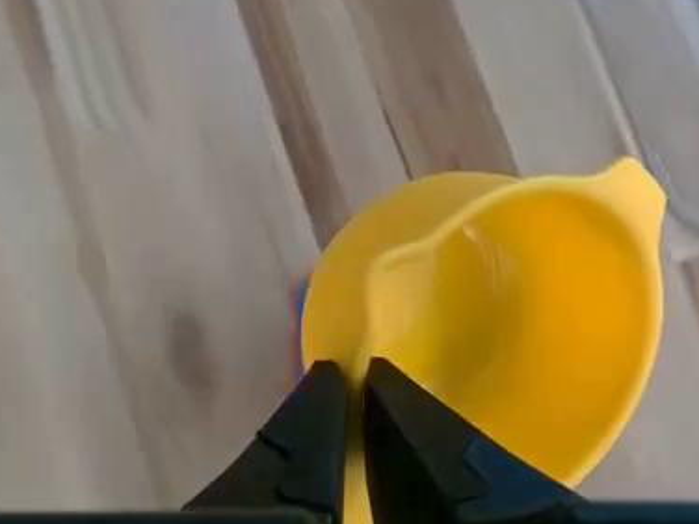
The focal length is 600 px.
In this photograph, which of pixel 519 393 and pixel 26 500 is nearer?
pixel 519 393

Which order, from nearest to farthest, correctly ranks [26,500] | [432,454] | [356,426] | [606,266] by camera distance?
[432,454] < [356,426] < [606,266] < [26,500]

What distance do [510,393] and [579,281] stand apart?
32 millimetres

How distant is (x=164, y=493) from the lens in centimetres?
23.7

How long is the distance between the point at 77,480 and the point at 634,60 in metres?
0.291

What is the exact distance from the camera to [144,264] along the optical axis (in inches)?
9.91

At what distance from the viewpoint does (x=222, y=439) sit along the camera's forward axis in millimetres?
240

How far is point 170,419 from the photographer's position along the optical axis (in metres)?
0.242

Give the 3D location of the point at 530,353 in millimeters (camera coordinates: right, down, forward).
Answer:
(44, 23, 153)

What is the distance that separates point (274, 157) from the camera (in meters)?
0.259

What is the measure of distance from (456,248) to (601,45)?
0.539 feet

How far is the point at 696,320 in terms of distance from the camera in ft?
0.812

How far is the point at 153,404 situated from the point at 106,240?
0.240ft

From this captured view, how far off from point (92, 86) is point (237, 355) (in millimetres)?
138

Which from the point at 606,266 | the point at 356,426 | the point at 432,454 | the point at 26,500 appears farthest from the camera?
the point at 26,500

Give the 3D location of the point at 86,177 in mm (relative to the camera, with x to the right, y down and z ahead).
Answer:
(-116, -37, 258)

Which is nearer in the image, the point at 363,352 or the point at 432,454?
the point at 432,454

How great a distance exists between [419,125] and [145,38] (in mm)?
129

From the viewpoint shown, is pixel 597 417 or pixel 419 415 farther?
pixel 597 417

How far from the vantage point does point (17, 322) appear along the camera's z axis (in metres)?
0.248

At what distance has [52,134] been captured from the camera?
0.857ft

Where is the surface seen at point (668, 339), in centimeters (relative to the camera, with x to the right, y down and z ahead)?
(12.4, 3.1, 24.6)

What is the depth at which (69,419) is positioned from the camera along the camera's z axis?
24.1cm
